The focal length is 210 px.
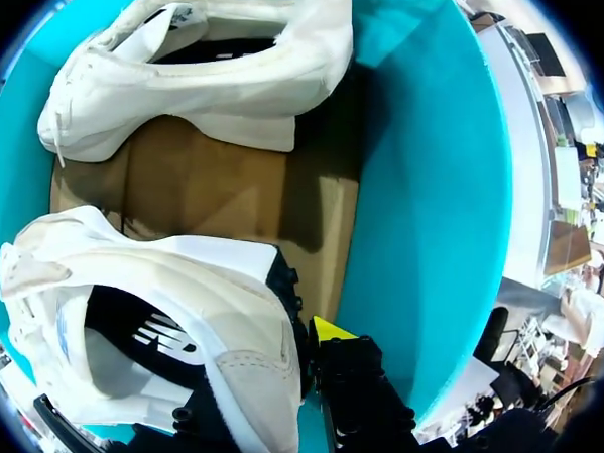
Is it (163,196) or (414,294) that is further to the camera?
(163,196)

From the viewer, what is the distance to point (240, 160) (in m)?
0.159

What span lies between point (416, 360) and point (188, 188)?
19.5cm

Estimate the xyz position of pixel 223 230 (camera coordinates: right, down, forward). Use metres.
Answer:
(-0.063, 0.003, 0.162)

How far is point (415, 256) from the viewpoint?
103 millimetres

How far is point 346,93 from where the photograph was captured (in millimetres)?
169

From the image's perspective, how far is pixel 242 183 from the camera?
0.162 meters

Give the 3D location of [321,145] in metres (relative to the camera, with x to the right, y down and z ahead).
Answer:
(0.016, -0.068, 0.171)

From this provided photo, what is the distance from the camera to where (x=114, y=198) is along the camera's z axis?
0.138m

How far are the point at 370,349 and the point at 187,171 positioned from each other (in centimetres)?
17.3

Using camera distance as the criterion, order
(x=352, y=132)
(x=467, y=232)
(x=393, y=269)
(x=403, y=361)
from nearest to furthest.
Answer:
(x=467, y=232) → (x=403, y=361) → (x=393, y=269) → (x=352, y=132)

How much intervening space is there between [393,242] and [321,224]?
68 mm

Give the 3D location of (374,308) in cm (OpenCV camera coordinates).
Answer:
(5.1, 5.6, 13.4)

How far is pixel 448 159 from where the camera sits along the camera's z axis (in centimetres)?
8.3

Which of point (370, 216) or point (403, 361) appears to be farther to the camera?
point (370, 216)

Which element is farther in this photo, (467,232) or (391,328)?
(391,328)

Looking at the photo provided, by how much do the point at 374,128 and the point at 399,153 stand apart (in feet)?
0.154

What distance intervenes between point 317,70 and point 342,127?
10.3 cm

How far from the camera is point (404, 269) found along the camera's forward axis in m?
0.111

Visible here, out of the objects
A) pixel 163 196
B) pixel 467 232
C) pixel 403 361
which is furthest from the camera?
pixel 163 196

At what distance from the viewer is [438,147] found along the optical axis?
0.090 metres

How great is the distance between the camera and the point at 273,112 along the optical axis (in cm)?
11.1
